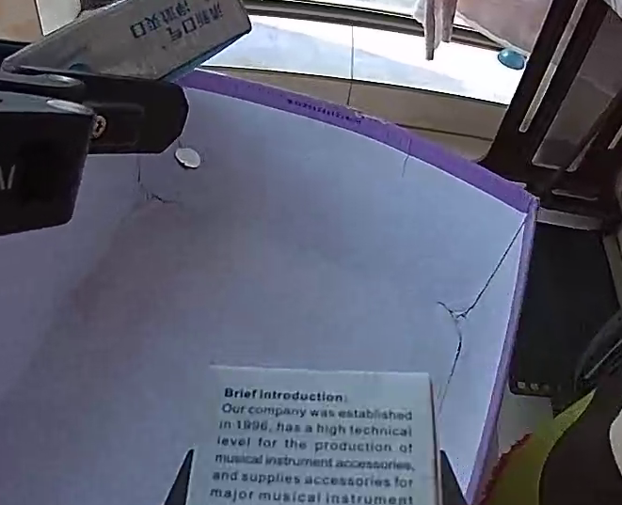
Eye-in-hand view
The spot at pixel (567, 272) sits 35.0 inches from the camera.
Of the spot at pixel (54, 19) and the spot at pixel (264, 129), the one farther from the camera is the spot at pixel (54, 19).
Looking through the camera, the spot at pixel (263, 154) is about 13.1 inches away.
